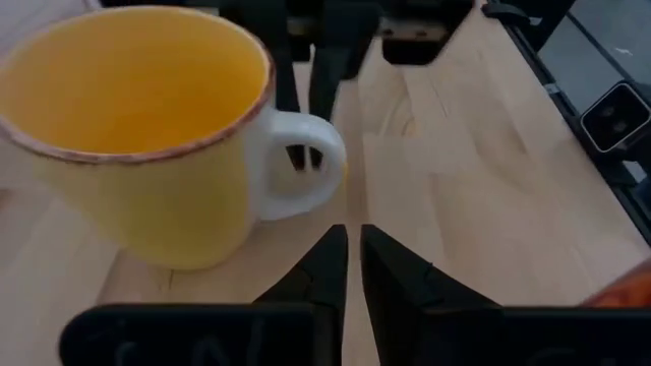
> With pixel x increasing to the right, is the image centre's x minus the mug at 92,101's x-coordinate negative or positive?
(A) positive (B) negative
A
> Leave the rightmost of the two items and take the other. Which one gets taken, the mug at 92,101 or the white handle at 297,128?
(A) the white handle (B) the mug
B
